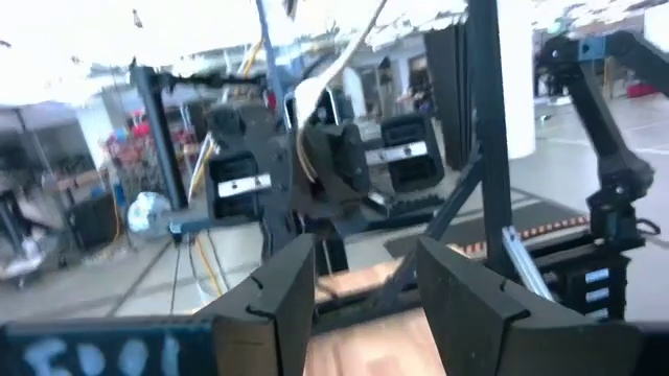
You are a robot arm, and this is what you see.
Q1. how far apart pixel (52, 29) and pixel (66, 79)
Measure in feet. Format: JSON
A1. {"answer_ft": 1.7}

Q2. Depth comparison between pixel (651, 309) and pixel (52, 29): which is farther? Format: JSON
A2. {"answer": "pixel (52, 29)"}

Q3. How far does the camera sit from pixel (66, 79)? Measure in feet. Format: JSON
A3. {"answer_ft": 12.6}

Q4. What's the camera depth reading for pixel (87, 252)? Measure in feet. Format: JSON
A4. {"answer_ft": 11.5}

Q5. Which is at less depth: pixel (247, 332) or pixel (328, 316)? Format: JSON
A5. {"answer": "pixel (247, 332)"}

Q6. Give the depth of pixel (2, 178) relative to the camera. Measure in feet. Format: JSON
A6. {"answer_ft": 11.0}

